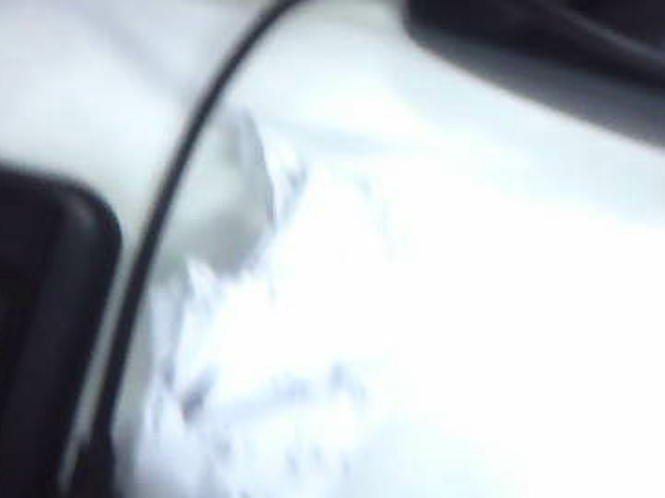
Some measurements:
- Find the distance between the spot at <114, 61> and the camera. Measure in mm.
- ~208 millimeters
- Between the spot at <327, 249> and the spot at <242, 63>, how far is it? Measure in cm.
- ~7.9 centimeters
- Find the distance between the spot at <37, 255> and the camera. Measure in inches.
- ~6.8 inches
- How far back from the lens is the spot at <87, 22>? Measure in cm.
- ~21.1 centimeters
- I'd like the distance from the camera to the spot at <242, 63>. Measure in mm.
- ~208 millimeters
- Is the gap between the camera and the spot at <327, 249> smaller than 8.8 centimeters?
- no
